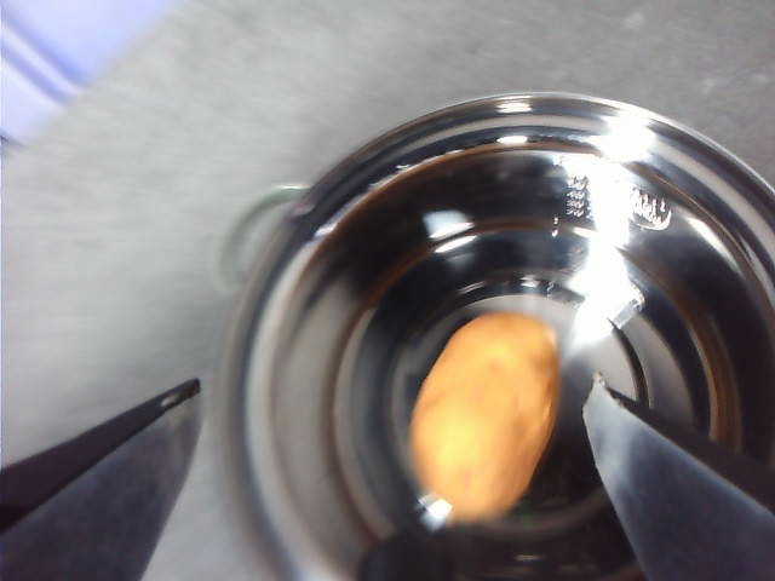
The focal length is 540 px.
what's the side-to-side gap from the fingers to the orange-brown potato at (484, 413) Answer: 3.6 cm to the right
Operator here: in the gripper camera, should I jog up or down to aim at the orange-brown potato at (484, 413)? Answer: down
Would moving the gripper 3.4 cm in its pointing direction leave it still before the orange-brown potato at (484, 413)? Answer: yes
